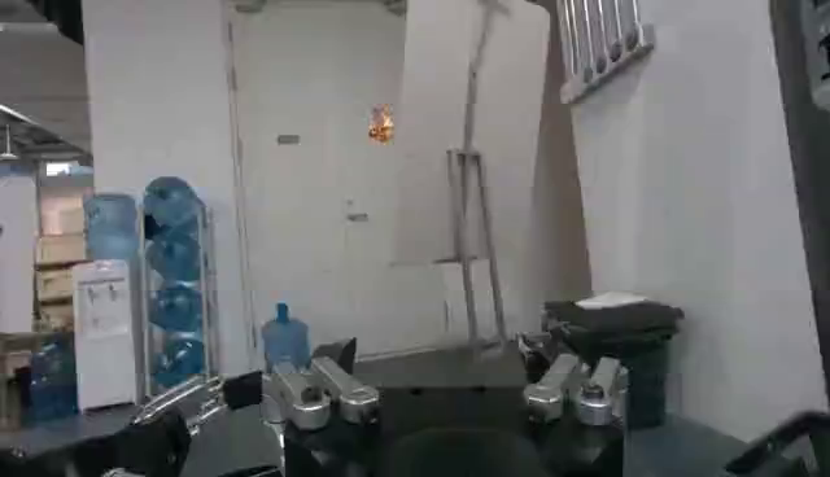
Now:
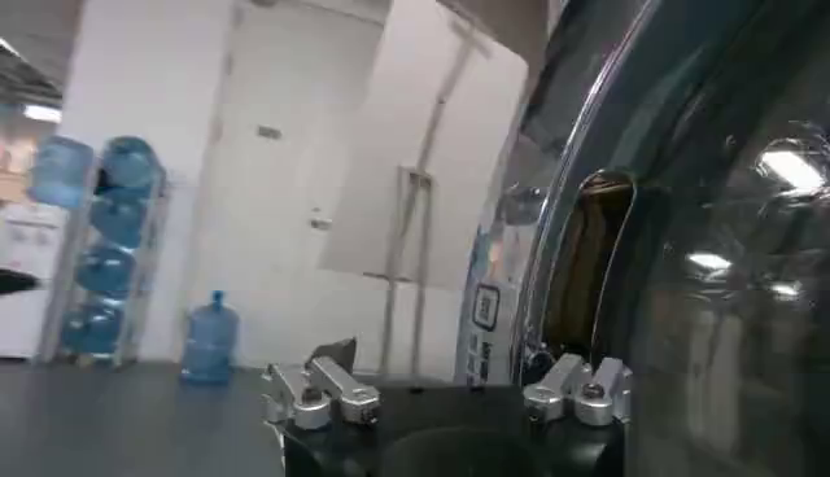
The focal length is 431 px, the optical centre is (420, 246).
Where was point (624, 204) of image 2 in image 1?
out of view
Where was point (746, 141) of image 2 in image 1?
out of view
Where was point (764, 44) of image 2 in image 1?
out of view
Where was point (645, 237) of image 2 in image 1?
out of view
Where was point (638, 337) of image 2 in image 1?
out of view
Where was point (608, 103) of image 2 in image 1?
out of view
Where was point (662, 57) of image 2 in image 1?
out of view
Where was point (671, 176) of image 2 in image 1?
out of view
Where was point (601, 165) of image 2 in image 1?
out of view
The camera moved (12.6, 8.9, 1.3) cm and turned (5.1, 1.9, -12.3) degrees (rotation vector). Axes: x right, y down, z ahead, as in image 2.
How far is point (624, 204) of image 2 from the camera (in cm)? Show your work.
In image 1: out of view, so can't triangulate
Depth by eye ≈ 20.9 cm
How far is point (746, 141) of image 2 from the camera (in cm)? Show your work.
In image 1: out of view, so can't triangulate
Depth by eye ≈ 19.7 cm
